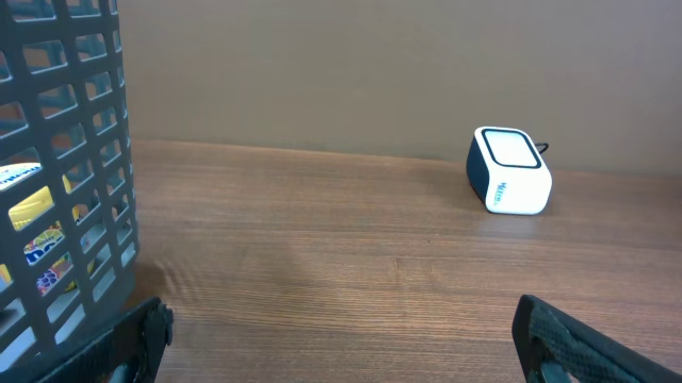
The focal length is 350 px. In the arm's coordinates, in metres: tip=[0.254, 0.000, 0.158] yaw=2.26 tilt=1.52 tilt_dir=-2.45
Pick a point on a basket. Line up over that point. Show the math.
Basket: at (62, 83)
Spot straight below the gripper: below the image
Error right in the image ≈ -0.142 m
Error up in the image ≈ 0.108 m
Image right, in the arm's axes = (cos(yaw), sin(yaw)) = (cos(2.26), sin(2.26)) = (-0.636, 0.772)
Image up, in the arm's axes = (-sin(yaw), cos(yaw)) = (-0.772, -0.636)
Move = error right * image right + error up * image up = -0.142 * (-0.636, 0.772) + 0.108 * (-0.772, -0.636) = (0.007, -0.178) m
Target = tip + move = (0.254, 0.000) + (0.007, -0.178) = (0.261, -0.178) m
Distance to move = sqrt(0.007^2 + (-0.178)^2) = 0.178 m
Lined up before moving (within 0.02 m)? 0.178 >= 0.02, so no
